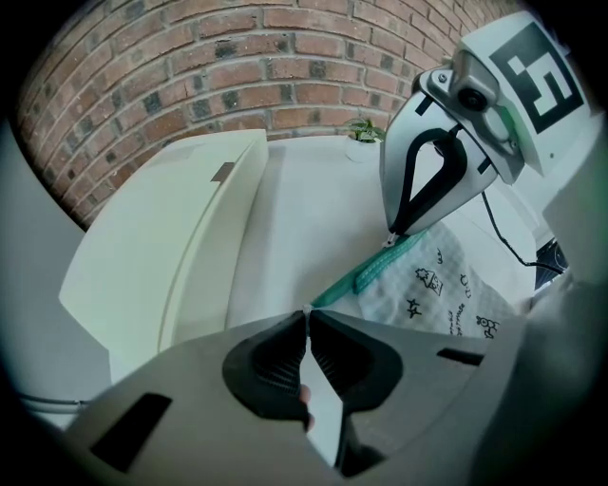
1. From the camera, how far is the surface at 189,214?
8.7 cm
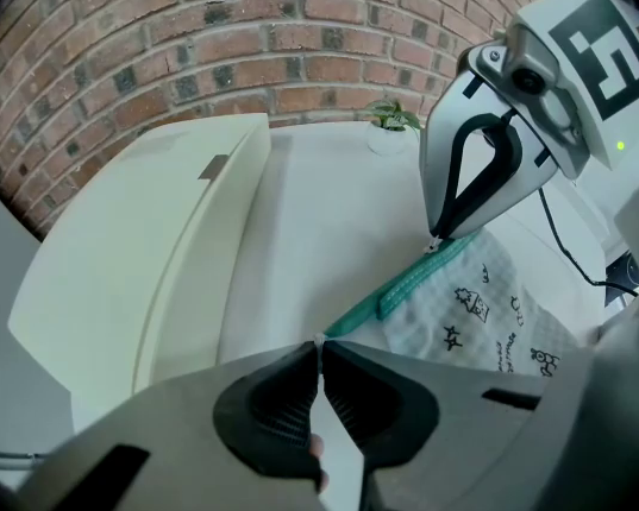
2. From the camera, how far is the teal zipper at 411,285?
11.0 cm
